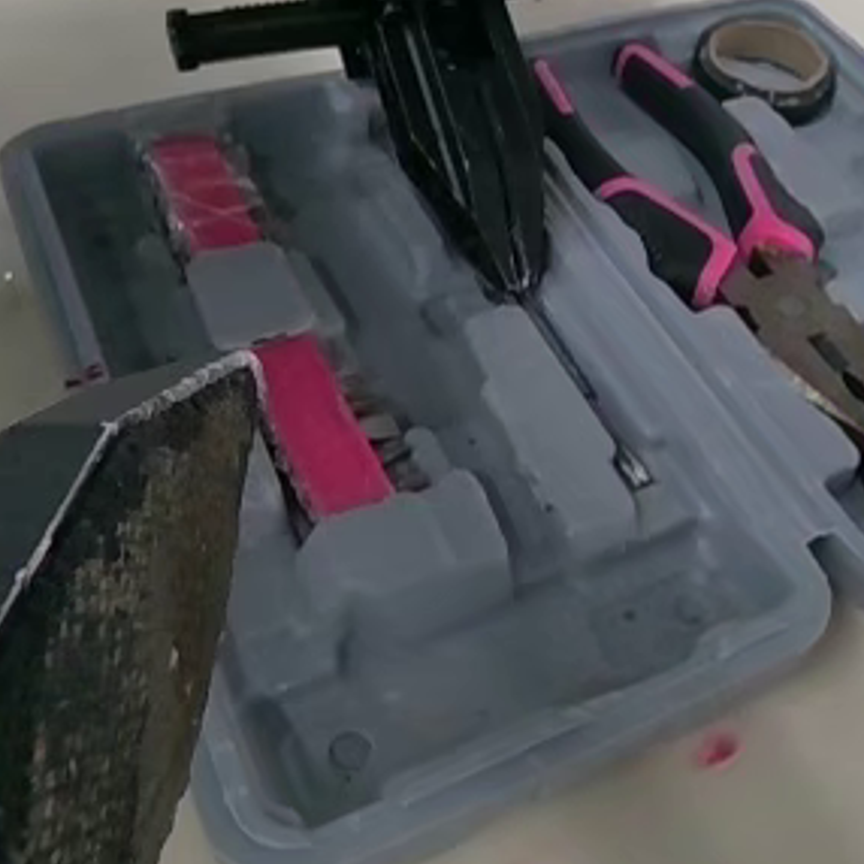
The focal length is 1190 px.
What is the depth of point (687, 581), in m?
0.232
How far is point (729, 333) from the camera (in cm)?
27.5
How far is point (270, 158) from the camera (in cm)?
31.3
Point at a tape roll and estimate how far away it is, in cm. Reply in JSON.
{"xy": [777, 61], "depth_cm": 36.5}
